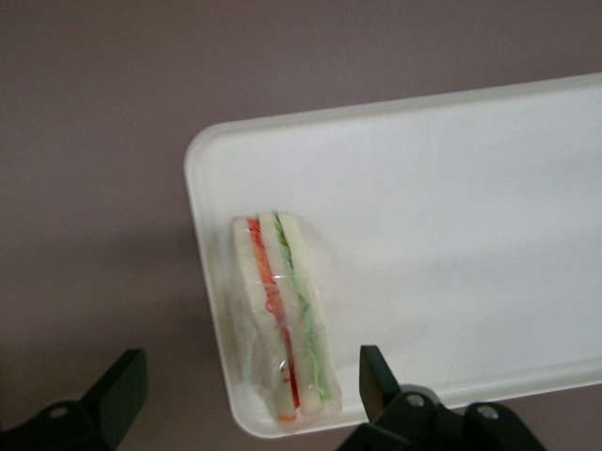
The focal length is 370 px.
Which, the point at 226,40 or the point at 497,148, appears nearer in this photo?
the point at 226,40

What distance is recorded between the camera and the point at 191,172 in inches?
11.20

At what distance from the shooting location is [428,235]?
30.5 centimetres

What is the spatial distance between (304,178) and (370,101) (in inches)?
3.15

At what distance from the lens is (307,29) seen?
0.279m

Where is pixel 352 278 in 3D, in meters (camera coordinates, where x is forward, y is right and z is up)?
(0.308, 0.041, -0.041)

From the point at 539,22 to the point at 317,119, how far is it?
19.1 cm

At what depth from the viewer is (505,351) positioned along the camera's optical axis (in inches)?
12.83

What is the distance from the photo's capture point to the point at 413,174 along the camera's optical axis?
0.297 meters

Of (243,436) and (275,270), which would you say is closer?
(275,270)

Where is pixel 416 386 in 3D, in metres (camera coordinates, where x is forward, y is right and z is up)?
(0.324, 0.101, -0.140)

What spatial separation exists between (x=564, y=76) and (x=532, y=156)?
6.7 cm

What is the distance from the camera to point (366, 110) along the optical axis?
288 mm

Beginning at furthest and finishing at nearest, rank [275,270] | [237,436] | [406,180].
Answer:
[237,436]
[406,180]
[275,270]

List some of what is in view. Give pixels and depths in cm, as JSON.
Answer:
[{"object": "tray", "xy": [451, 234], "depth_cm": 30.6}, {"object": "sandwich", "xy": [280, 318], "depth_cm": 24.7}]

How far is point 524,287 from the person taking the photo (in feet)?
1.042

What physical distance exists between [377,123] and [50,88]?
0.253m

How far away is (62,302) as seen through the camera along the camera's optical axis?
0.985 feet
